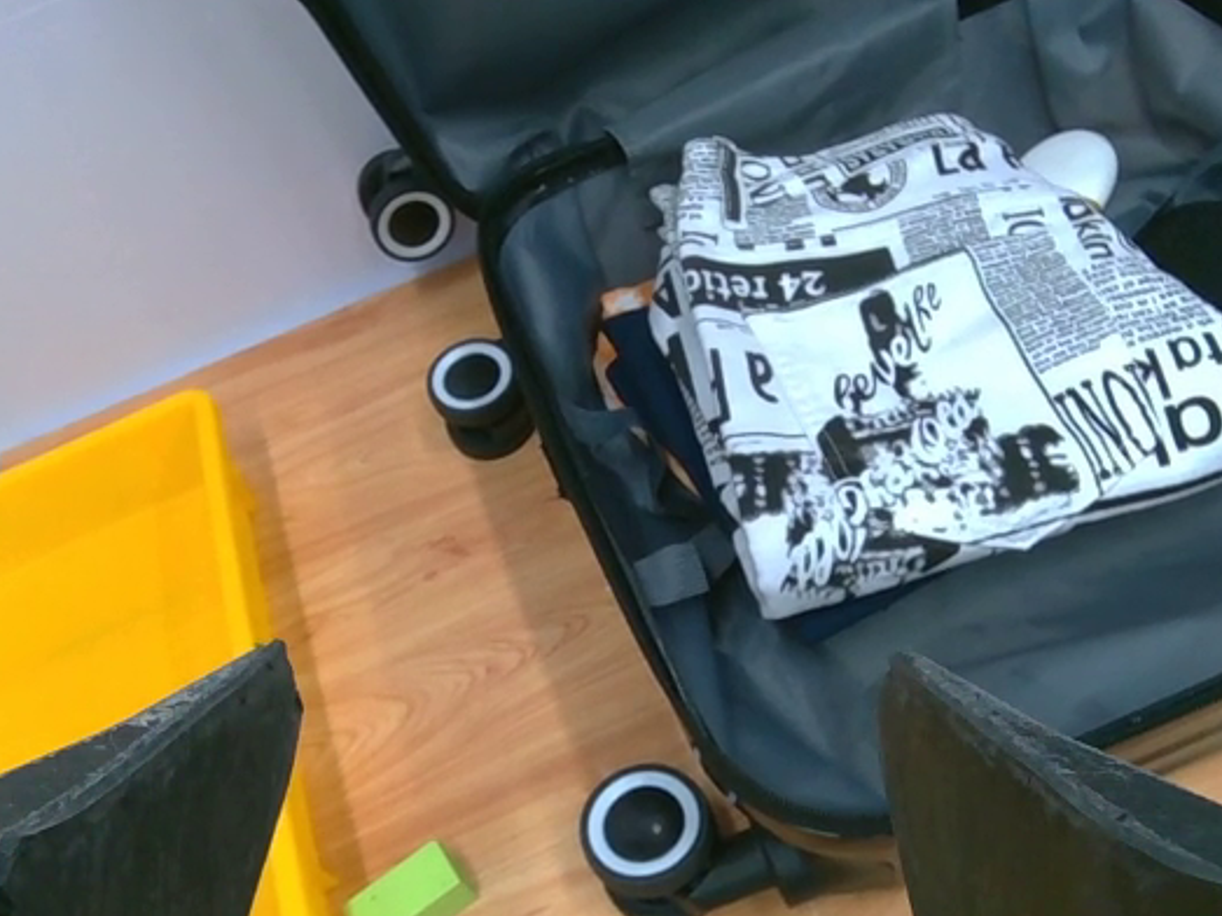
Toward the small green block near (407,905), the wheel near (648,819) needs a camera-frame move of 10.2cm left, 4.4cm down and 2.3cm forward.
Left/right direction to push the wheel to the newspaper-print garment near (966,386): right.
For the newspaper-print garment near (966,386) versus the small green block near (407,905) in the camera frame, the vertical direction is up.
